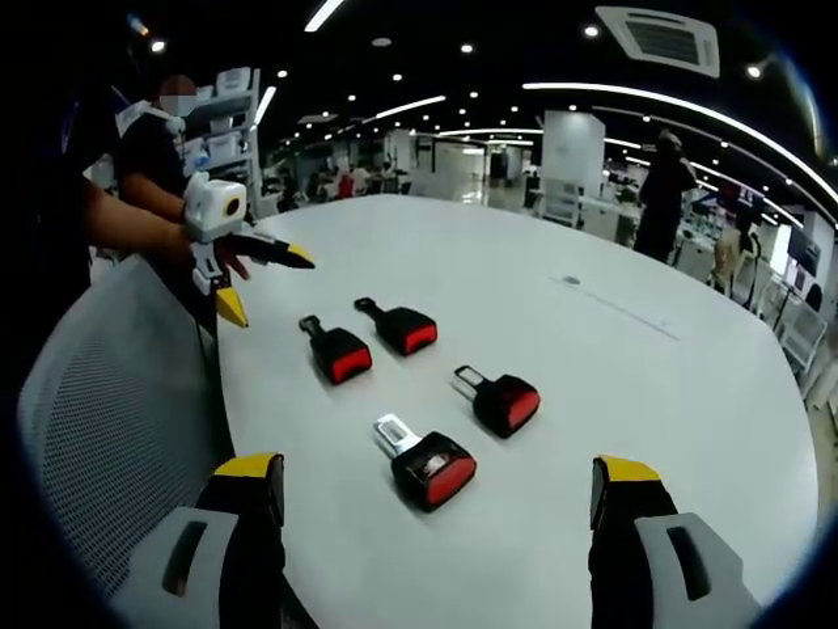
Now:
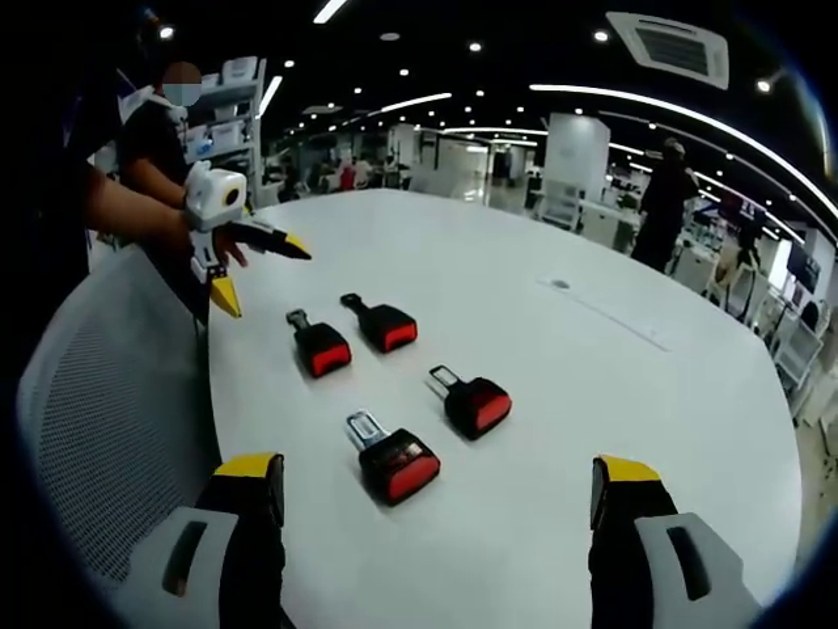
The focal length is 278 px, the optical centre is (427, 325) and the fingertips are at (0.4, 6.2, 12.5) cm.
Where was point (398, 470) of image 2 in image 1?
[435, 474]
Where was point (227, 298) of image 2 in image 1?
[233, 308]
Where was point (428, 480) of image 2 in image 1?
[465, 482]
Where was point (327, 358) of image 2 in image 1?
[348, 363]
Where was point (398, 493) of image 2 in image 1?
[436, 498]
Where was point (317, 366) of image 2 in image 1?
[337, 372]
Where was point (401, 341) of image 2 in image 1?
[421, 343]
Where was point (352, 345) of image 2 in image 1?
[372, 349]
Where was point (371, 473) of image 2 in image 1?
[405, 480]
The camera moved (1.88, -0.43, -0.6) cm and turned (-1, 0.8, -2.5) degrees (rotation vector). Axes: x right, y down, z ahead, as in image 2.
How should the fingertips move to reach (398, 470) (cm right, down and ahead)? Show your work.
Same point in image 1: (435, 474)
Lens distortion: too large to triangulate
Depth by eye ≈ 17.4 cm
Right of the camera ≈ -2.0 cm
Down from the camera ≈ 10.0 cm
From the fingertips = (right, down, depth) - fingertips = (-2.0, 10.0, 17.4) - (0.4, 6.2, 12.5) = (-2.4, 3.8, 4.9) cm
Is that point where the fingertips would close? no
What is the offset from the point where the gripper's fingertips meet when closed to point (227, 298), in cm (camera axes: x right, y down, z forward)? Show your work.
Same point in image 1: (233, 308)
Lens distortion: too large to triangulate
Depth by eye ≈ 23.4 cm
Right of the camera ≈ -20.8 cm
Down from the camera ≈ -2.9 cm
From the fingertips = (right, down, depth) - fingertips = (-20.8, -2.9, 23.4) - (0.4, 6.2, 12.5) = (-21.2, -9.1, 10.9) cm
Is that point where the fingertips would close? no
